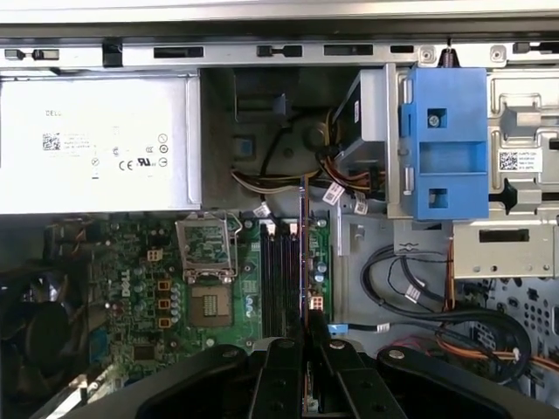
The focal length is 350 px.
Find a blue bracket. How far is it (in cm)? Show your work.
Pixel: (445, 145)
Opposite edges: (444, 68), (444, 219)
Size in pixels = 219 - 68 = 151 px
Actual size ≈ 8.1 cm
Distance = focal length × actual size / size in pixels = 350 × 8.1 / 151 = 18.8 cm
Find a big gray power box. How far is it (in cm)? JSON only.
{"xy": [97, 145], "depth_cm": 19.6}
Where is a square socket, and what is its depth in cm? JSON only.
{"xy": [210, 305], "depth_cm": 33.9}
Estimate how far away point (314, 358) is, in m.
0.121
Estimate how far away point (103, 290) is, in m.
0.340
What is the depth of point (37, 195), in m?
0.196
